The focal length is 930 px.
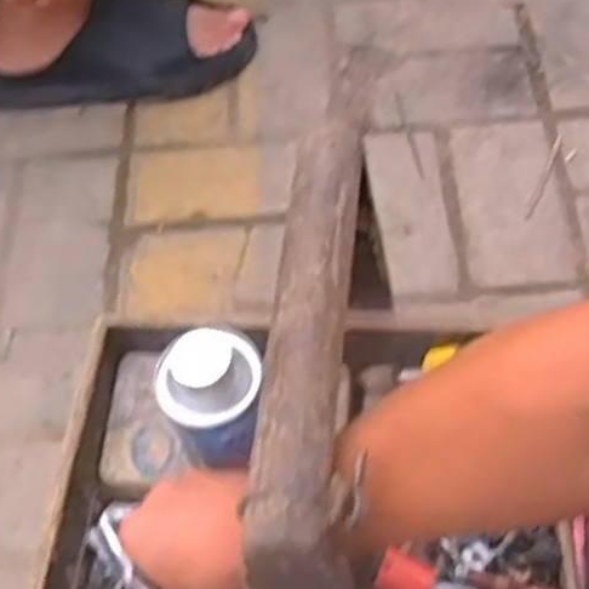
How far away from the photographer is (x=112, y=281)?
2.638 feet

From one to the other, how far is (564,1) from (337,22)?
0.778 ft

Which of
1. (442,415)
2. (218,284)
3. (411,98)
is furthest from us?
(411,98)

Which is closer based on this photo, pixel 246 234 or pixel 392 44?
pixel 246 234

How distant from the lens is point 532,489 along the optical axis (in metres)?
0.364

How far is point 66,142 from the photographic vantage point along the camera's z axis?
0.900 m

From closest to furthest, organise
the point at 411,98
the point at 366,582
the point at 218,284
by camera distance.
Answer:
1. the point at 366,582
2. the point at 218,284
3. the point at 411,98

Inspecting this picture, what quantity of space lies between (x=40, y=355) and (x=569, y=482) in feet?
1.725

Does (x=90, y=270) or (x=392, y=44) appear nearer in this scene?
(x=90, y=270)

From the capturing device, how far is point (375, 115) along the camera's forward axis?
0.902m

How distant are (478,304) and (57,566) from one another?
377 millimetres

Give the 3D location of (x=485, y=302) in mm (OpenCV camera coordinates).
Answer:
(156, 6, 755)

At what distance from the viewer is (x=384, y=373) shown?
669 millimetres

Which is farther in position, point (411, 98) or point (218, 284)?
point (411, 98)

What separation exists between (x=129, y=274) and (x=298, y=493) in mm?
460

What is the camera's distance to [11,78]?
36.47 inches

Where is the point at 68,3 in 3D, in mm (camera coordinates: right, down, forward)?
(-203, -262, 853)

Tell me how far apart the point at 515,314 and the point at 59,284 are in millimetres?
387

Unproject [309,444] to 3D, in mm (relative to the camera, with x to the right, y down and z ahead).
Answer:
(7, 64, 399)

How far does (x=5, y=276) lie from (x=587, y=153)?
0.533m

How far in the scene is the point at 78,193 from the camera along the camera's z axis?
0.866m

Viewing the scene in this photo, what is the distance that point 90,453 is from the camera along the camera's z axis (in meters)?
0.635

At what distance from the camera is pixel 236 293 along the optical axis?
795 mm
